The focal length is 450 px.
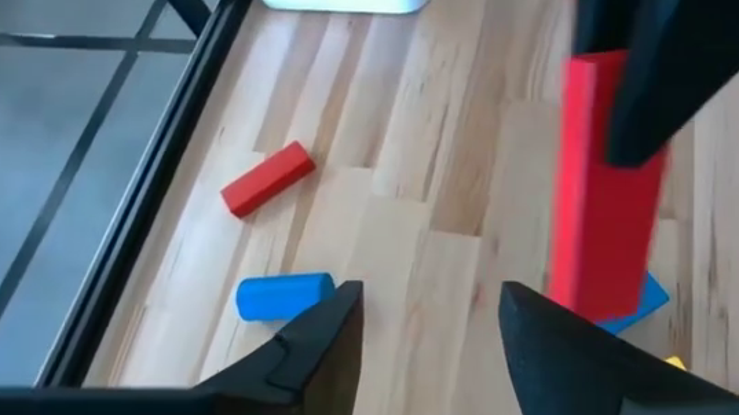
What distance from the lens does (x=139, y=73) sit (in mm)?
1859

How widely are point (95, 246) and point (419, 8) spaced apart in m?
1.507

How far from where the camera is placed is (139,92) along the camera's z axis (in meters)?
1.806

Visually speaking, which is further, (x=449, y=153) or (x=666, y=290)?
(x=449, y=153)

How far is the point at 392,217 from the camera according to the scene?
1.076 ft

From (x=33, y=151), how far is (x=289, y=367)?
7.224 feet

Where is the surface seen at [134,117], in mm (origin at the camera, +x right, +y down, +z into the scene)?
(-889, -339, 1755)

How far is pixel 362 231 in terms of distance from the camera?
0.330 meters

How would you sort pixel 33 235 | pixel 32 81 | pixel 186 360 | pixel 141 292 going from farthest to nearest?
pixel 32 81 → pixel 33 235 → pixel 141 292 → pixel 186 360

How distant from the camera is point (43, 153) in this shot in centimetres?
180.7

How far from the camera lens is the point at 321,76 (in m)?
0.407

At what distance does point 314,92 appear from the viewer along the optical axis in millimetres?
401

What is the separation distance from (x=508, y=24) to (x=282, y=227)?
0.830 ft

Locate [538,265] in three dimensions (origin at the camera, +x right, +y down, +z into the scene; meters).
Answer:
(0.111, 0.038, 0.285)

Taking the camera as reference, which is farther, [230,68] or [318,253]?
[230,68]

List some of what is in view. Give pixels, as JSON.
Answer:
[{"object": "bar", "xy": [608, 210]}]

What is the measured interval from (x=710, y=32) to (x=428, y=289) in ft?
0.783

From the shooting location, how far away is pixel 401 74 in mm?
383
